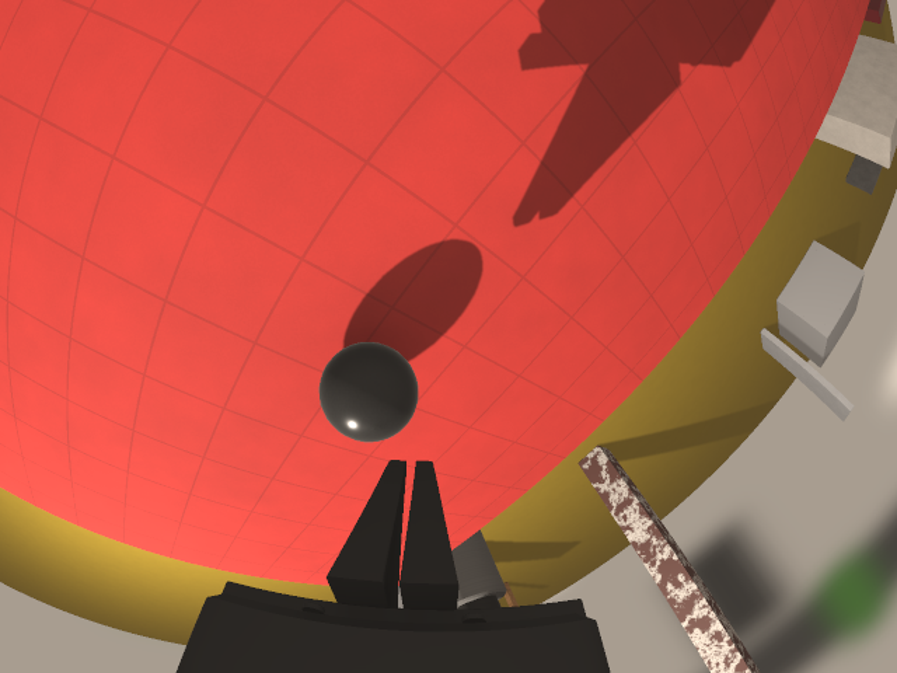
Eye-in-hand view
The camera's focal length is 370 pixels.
In the plane perpendicular to the gripper's axis, the tool must move to align with the ball by 1.5 cm left and 2.1 cm up.
The distance from the camera to the ball is 12.6 cm.
Laterally, the spot at pixel (x=272, y=178) lies away from the gripper tips by 4.6 cm left.
The arm's lateral step to align the jaws with the spot at pixel (x=695, y=65) is 13.6 cm right.
The TCP reaches the spot at pixel (x=679, y=167) after a tool-frame translation of 13.2 cm right, 10.8 cm up and 7.8 cm forward.
In the eye-in-hand camera, the up/down gap between the gripper's aim and the spot at pixel (x=272, y=178) is 9.4 cm up.
The fingertips would draw level with the spot at pixel (x=272, y=178) after a forward move of 2.5 cm.
